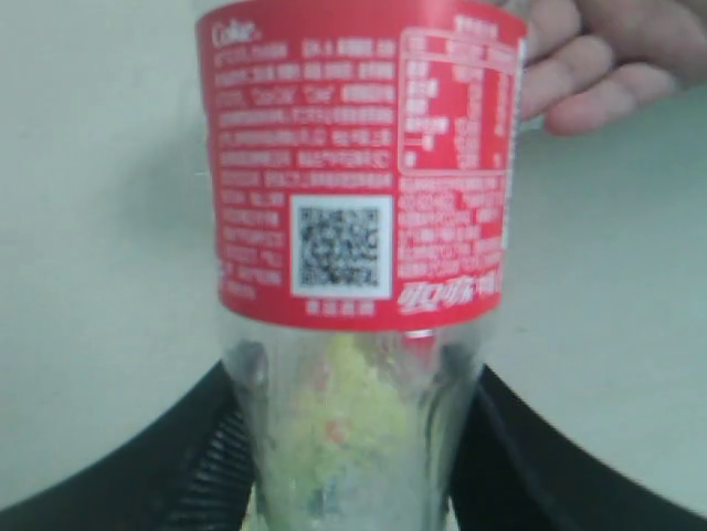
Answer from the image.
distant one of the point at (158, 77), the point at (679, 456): point at (158, 77)
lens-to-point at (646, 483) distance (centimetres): 28.6
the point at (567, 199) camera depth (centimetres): 29.7
